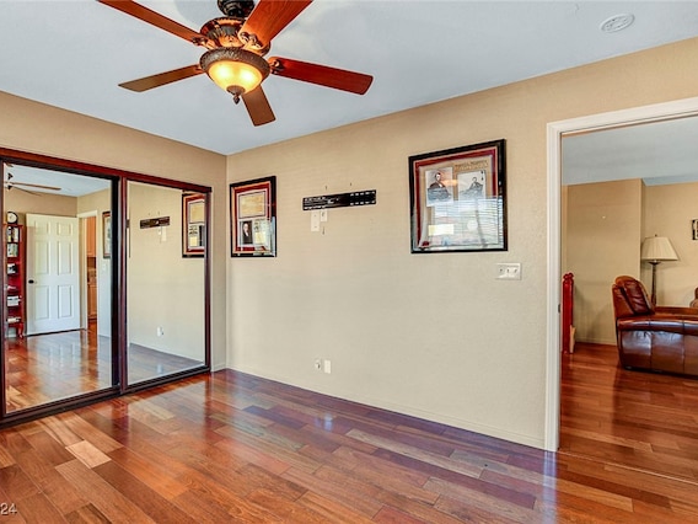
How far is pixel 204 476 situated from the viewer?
213 cm

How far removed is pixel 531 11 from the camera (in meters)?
1.85

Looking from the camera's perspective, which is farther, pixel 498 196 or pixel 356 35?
pixel 498 196

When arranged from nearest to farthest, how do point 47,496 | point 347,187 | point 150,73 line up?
point 47,496 < point 150,73 < point 347,187

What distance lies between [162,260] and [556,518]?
4053 millimetres

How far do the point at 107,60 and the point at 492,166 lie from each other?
2593 mm

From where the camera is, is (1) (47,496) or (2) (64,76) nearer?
(1) (47,496)

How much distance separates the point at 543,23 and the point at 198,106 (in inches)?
94.8

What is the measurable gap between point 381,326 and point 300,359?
39.6 inches

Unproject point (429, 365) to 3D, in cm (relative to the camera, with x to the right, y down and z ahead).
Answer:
(63, 81, 292)

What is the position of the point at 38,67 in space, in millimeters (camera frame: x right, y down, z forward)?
(-1981, -1241, 2318)

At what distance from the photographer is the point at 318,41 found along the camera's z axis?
2083mm

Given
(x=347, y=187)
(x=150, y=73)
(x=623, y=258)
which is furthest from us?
(x=623, y=258)

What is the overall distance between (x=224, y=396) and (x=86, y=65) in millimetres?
2741

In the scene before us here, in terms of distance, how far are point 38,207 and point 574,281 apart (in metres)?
7.47

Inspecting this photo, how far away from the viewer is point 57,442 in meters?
2.49

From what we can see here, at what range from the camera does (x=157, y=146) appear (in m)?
3.63

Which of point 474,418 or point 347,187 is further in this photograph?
point 347,187

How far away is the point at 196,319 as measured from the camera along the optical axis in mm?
4185

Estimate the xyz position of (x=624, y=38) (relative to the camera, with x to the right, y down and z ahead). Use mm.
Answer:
(1515, -1226, 2079)

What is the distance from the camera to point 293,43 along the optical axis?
6.90 feet

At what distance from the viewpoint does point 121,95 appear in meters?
2.71

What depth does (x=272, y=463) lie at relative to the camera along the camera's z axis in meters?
2.29
